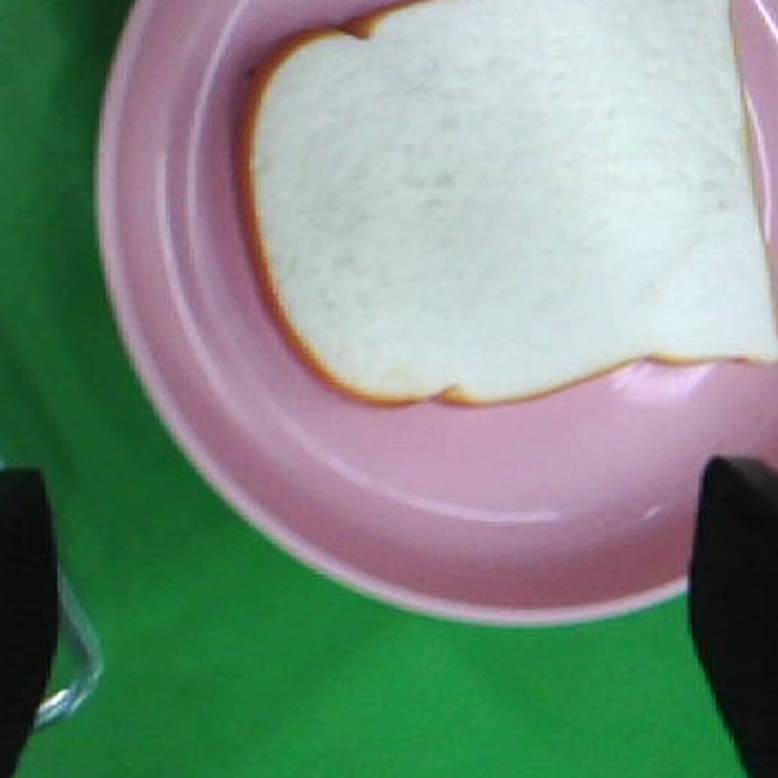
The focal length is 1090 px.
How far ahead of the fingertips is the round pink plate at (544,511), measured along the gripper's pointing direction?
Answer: 142 millimeters.
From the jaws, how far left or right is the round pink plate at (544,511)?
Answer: Right 47 millimeters.
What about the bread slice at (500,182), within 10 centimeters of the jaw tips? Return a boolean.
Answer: False
